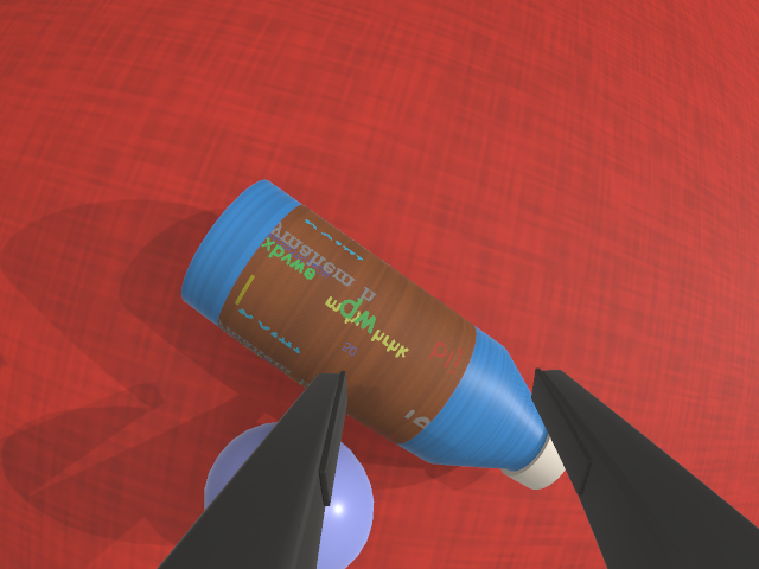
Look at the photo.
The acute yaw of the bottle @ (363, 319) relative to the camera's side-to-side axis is 34°.
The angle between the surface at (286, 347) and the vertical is 45°.
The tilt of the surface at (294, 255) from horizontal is 13°.
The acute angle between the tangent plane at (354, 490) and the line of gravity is 38°.
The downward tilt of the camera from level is 76°.
